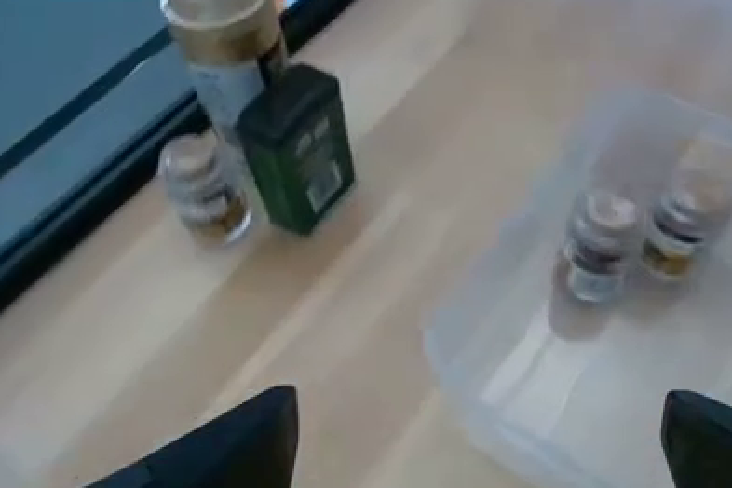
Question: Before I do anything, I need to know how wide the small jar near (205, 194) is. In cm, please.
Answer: 3.6 cm

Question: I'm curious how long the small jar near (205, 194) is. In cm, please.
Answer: 6.5 cm

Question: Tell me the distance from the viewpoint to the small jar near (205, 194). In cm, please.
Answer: 34.0 cm

